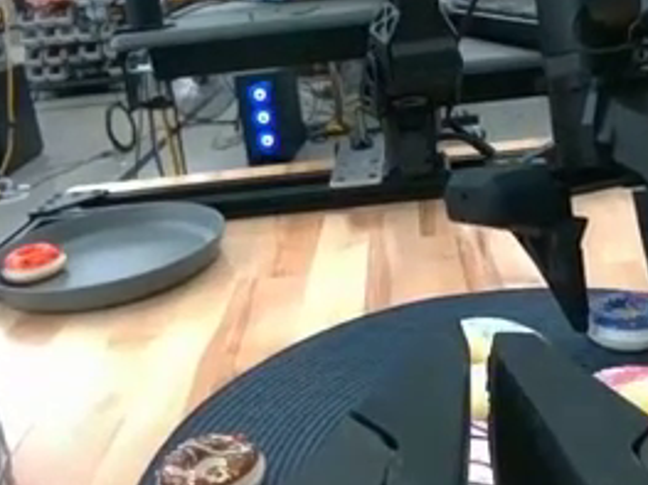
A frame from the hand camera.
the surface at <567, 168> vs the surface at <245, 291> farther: the surface at <245, 291>
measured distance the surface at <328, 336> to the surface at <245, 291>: 0.113 metres
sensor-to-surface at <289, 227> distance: 0.739 metres
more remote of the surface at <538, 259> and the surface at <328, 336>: the surface at <328, 336>
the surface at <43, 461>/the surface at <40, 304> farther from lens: the surface at <40, 304>
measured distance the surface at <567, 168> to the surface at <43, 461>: 0.331 metres
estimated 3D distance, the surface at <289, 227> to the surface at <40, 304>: 0.220 metres
